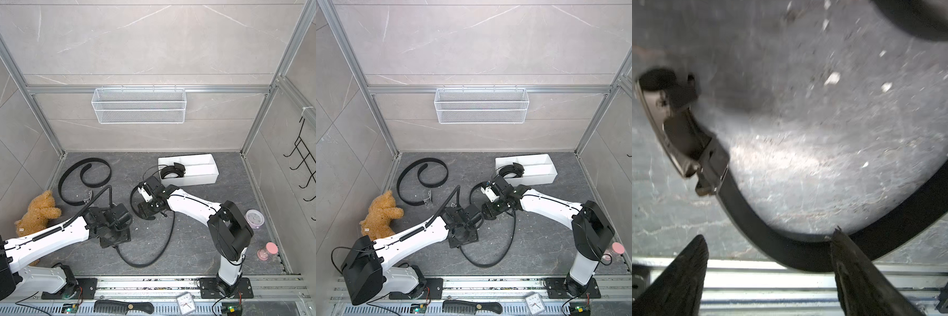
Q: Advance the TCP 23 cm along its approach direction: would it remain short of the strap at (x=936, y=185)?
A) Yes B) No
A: B)
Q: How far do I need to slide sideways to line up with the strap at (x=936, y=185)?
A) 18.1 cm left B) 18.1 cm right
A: B)
